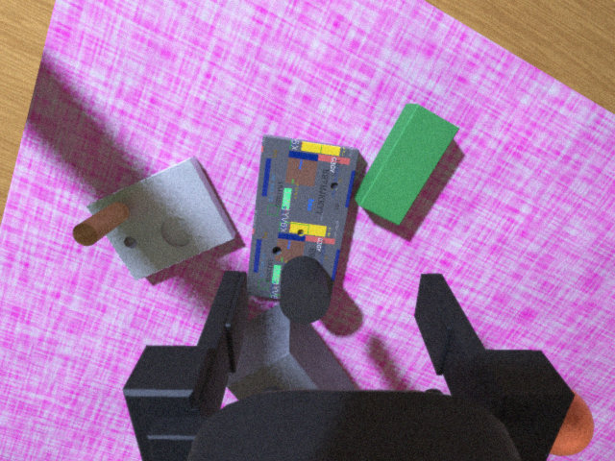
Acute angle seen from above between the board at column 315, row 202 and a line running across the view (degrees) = 81
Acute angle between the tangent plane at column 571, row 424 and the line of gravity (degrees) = 54
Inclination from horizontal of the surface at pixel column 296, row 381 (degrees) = 0
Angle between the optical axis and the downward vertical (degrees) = 20
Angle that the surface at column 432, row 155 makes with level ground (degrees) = 0
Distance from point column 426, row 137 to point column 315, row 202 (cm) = 8
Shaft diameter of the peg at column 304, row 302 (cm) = 3
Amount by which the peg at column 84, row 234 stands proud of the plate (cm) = 5
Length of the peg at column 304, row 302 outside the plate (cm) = 4
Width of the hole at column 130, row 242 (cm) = 1
